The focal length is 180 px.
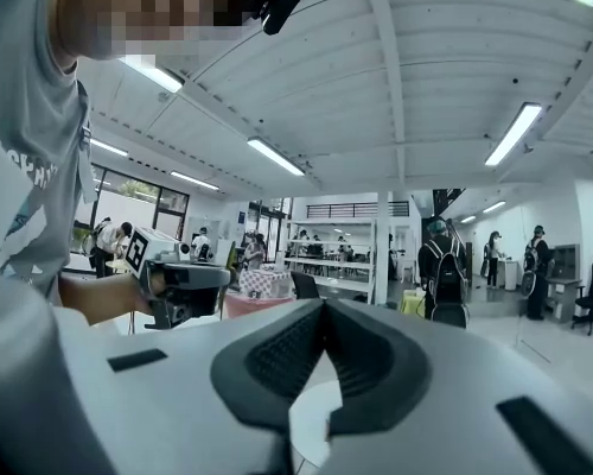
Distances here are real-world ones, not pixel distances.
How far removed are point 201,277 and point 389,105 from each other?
2124mm

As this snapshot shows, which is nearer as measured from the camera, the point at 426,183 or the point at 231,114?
the point at 231,114

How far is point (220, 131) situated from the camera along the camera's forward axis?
7.335 ft

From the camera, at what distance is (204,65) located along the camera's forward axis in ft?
3.81

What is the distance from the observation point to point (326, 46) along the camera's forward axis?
0.92 meters

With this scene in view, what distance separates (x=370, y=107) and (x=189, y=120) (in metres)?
2.33

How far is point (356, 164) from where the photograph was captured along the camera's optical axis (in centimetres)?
284.9

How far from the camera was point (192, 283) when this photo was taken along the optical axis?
0.26 metres

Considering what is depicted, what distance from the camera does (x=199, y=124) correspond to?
2.08 meters

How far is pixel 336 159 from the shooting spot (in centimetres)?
278.4

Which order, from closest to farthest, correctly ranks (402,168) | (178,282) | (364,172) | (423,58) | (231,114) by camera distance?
(178,282), (423,58), (231,114), (402,168), (364,172)

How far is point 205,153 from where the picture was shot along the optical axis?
2.94m

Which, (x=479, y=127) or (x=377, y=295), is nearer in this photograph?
(x=479, y=127)

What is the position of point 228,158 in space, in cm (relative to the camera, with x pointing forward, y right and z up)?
(309.2, -130.0, 141.9)

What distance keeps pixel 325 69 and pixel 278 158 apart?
1.35 meters

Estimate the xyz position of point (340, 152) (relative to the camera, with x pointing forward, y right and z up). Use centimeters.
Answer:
(253.3, 67.3, 131.8)

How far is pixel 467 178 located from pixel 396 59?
293.1cm

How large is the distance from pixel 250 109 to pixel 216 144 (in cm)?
111.8

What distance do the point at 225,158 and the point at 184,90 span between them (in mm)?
1759

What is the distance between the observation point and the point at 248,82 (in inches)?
54.23

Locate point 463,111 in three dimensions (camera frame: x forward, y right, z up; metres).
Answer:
(1.128, 1.758, 1.320)

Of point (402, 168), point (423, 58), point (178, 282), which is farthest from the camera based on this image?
point (402, 168)
